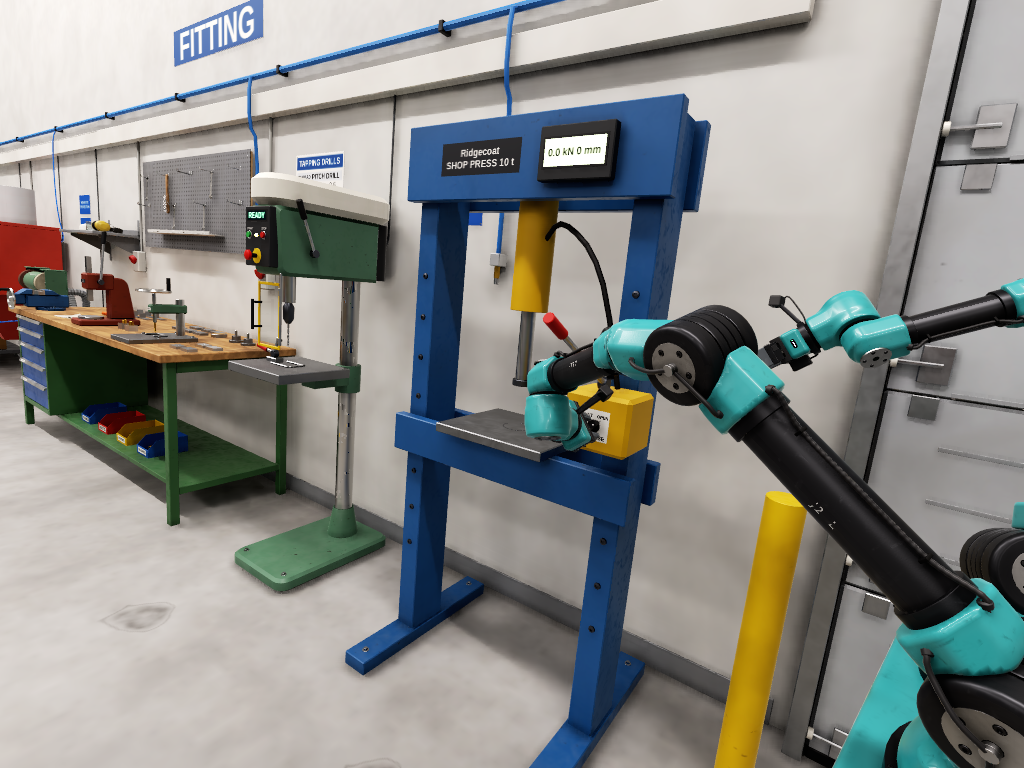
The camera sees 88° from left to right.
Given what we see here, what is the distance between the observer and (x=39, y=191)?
17.817 ft

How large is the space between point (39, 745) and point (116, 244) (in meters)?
3.77

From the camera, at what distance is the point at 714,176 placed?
1708 millimetres

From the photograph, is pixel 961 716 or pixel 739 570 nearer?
pixel 961 716

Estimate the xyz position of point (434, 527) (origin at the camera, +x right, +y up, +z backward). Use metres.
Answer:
(-0.297, -0.551, -2.017)

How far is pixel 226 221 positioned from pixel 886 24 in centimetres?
345.9

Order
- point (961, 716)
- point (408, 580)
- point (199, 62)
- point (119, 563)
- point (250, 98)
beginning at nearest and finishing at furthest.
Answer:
point (961, 716) → point (408, 580) → point (119, 563) → point (250, 98) → point (199, 62)

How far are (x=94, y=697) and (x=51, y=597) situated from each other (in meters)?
0.70

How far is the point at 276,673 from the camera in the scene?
5.908 ft

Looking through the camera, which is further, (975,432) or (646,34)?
(646,34)

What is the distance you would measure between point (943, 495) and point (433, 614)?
5.724 feet

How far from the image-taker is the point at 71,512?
2761 millimetres

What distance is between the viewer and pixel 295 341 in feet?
10.23

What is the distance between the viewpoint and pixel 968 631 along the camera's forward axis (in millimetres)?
499

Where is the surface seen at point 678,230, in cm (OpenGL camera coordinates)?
(45.7, 42.1, -144.1)

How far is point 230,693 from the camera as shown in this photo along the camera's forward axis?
1700mm

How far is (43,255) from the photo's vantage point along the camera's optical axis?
4948mm

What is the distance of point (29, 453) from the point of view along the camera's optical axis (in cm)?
348.2

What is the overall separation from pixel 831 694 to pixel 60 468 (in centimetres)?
418.1

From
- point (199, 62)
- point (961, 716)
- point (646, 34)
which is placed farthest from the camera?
point (199, 62)

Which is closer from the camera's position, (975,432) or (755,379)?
(755,379)

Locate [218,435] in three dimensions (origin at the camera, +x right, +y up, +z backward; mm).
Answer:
(-2102, -369, -3764)

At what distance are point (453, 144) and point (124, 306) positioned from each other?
9.551 feet
